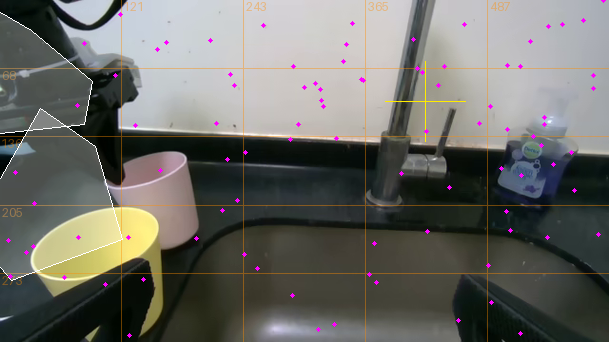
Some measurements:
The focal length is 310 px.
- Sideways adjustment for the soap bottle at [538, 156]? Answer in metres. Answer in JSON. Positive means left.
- {"left_m": -0.271}
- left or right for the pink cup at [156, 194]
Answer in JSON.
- {"value": "left"}
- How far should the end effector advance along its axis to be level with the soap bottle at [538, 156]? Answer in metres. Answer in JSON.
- {"value_m": 0.280}
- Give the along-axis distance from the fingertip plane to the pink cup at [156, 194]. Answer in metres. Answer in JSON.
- {"value_m": 0.139}
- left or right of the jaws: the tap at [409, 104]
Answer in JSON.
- {"value": "right"}
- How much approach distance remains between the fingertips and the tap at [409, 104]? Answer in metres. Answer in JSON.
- {"value_m": 0.264}
